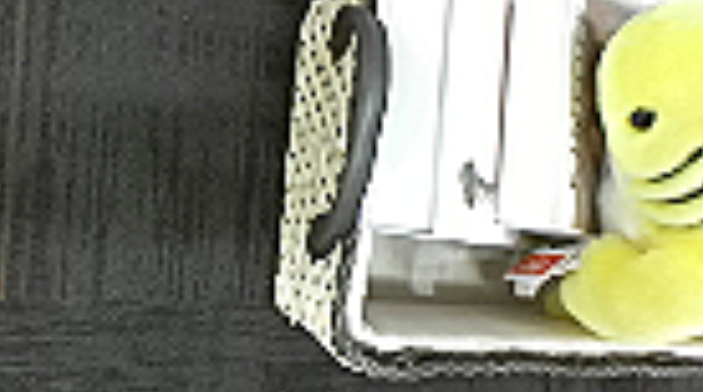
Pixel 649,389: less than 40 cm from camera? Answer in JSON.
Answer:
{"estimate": false}
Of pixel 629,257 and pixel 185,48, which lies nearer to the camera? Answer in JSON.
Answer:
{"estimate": "pixel 629,257"}
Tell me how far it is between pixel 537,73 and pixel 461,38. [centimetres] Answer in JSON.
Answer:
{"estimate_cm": 6.5}
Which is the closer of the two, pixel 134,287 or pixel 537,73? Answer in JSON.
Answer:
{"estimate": "pixel 537,73"}
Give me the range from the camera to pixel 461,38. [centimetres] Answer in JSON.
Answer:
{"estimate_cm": 28.6}
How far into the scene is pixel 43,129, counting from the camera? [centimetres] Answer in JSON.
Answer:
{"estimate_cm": 35.1}
